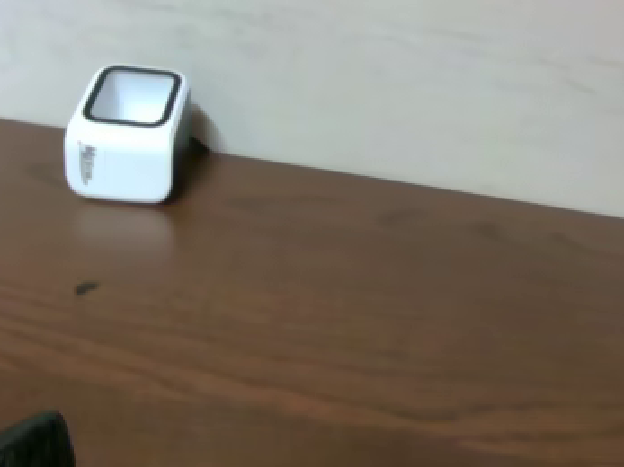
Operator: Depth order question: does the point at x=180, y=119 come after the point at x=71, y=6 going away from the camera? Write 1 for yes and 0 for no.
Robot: 0
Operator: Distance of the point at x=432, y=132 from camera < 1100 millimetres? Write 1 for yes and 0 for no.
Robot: 1
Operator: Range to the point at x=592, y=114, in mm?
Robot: 528
